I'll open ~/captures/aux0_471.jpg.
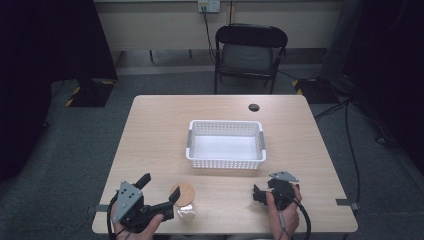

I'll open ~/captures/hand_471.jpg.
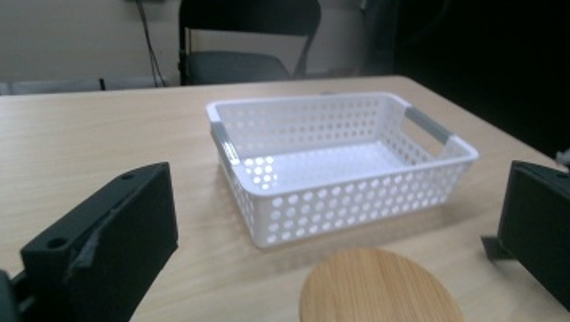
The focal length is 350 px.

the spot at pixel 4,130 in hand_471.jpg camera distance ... 18 in
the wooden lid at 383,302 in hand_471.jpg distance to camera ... 6 in
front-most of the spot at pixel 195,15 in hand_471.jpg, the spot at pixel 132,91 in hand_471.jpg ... The spot at pixel 132,91 in hand_471.jpg
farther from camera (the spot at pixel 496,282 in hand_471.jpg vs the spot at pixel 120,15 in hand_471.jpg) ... The spot at pixel 120,15 in hand_471.jpg
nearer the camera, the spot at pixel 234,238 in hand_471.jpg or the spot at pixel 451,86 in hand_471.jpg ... The spot at pixel 234,238 in hand_471.jpg
